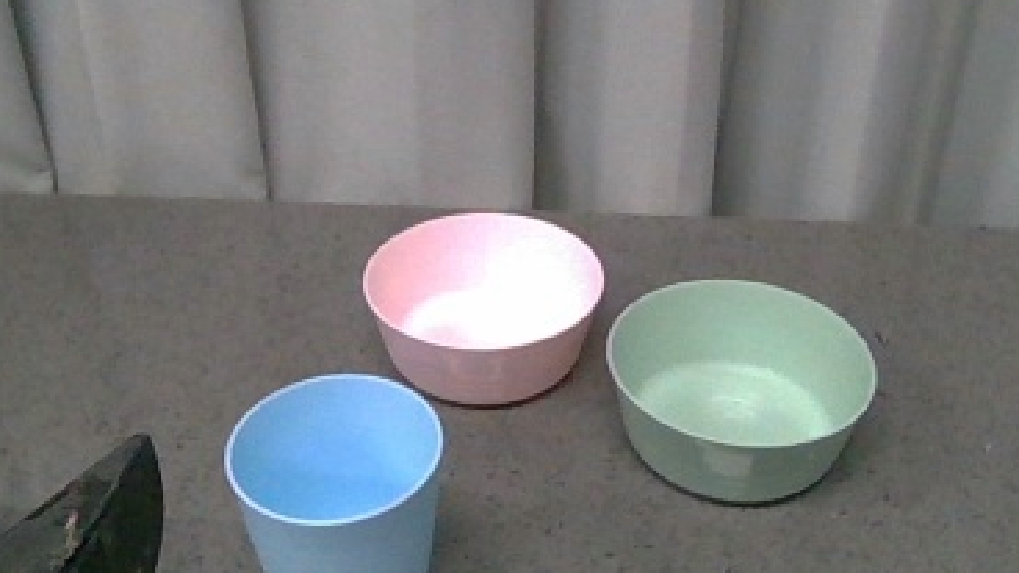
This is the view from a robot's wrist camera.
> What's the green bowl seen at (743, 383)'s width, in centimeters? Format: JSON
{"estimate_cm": 11.6}
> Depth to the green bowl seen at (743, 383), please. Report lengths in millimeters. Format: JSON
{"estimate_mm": 547}
